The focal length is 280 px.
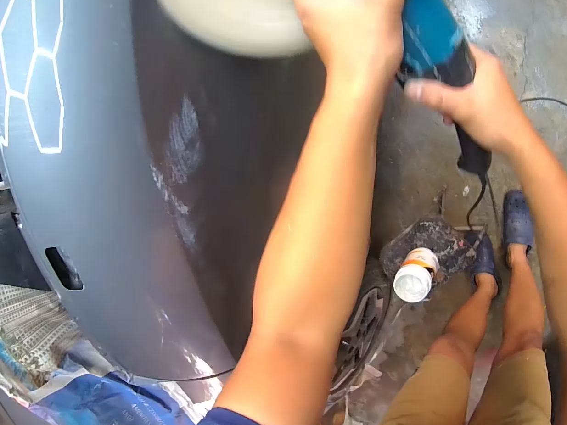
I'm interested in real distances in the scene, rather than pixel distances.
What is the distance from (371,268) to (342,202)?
0.781m

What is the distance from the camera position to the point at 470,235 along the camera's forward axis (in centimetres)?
85.1

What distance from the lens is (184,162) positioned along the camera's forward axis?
0.274 m

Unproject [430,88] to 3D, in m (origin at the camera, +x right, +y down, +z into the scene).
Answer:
(0.127, -0.111, 0.208)

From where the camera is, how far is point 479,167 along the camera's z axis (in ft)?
1.019

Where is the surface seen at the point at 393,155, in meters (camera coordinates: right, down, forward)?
(0.397, -0.212, 0.960)

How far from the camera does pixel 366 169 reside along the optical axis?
21.6 cm

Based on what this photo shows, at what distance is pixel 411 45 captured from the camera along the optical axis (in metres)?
0.189

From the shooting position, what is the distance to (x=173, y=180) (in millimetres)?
267

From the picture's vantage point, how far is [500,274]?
802 mm

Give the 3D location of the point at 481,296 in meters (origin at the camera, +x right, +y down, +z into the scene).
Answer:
(0.599, 0.259, 0.682)

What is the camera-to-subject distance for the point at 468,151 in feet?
1.008

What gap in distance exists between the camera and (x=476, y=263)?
0.783 metres

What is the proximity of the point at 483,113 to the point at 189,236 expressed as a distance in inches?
12.60
